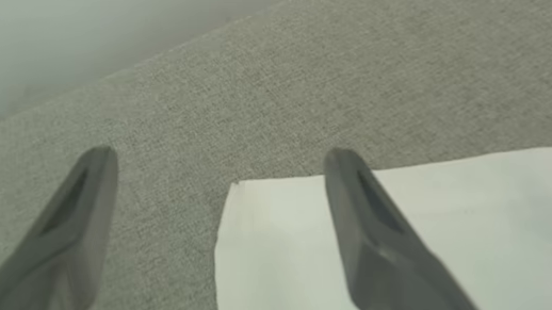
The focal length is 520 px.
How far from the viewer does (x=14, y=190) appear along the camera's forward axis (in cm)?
17.6

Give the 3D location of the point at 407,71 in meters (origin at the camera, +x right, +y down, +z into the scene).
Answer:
(0.051, -0.033, 0.210)

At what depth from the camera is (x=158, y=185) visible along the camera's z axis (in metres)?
0.176

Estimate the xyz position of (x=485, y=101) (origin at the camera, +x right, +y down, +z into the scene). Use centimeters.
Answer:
(7.6, -2.0, 20.0)

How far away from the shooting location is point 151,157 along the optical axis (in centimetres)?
18.3

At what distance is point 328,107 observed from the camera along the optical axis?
0.198 m

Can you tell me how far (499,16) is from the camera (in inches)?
9.18

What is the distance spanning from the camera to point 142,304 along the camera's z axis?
0.152 metres

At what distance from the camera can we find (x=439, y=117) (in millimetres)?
195

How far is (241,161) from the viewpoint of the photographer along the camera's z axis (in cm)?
18.3

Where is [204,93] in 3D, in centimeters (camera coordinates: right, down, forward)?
(-2.8, -2.4, 20.1)

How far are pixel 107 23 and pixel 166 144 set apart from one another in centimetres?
21.6

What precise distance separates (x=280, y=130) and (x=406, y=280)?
0.115 metres

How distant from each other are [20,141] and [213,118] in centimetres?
7.5

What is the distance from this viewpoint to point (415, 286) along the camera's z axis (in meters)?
0.080
